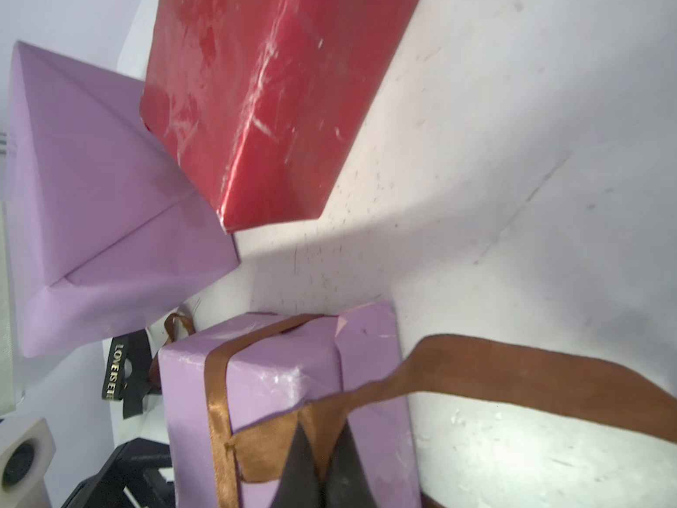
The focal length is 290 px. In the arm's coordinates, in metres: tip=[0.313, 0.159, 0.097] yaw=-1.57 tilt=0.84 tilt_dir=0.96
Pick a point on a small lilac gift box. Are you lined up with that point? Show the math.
Small lilac gift box: pixel (340, 352)
Going straight down, the gripper lands at: (426, 347)
Offset right in the picture ≈ -0.021 m
Offset up in the picture ≈ 0.004 m
Picture right, in the arm's axes = (cos(yaw), sin(yaw)) = (cos(-1.57), sin(-1.57)) = (0.001, -1.000)
Picture up, in the arm's axes = (-sin(yaw), cos(yaw)) = (1.000, 0.001)
Move = offset right * picture right + offset up * picture up = -0.021 * (0.001, -1.000) + 0.004 * (1.000, 0.001) = (0.004, 0.021) m
Target = tip + move = (0.313, 0.159) + (0.004, 0.021) = (0.317, 0.180) m
Distance to move = sqrt(0.004^2 + 0.021^2) = 0.021 m
Lined up (within 0.02 m)? 0.021 >= 0.02, so no
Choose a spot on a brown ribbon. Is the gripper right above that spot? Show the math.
Brown ribbon: pixel (582, 398)
Going straight down, the gripper lands at: (426, 347)
Offset right in the picture ≈ 0.062 m
Offset up in the picture ≈ -0.005 m
Picture right, in the arm's axes = (cos(yaw), sin(yaw)) = (cos(-1.57), sin(-1.57)) = (0.001, -1.000)
Picture up, in the arm's axes = (-sin(yaw), cos(yaw)) = (1.000, 0.001)
Move = offset right * picture right + offset up * picture up = 0.062 * (0.001, -1.000) + (-0.005) * (1.000, 0.001) = (-0.005, -0.062) m
Target = tip + move = (0.313, 0.159) + (-0.005, -0.062) = (0.308, 0.097) m
Distance to move = sqrt((-0.005)^2 + (-0.062)^2) = 0.062 m
Lined up (within 0.02 m)? 0.062 >= 0.02, so no
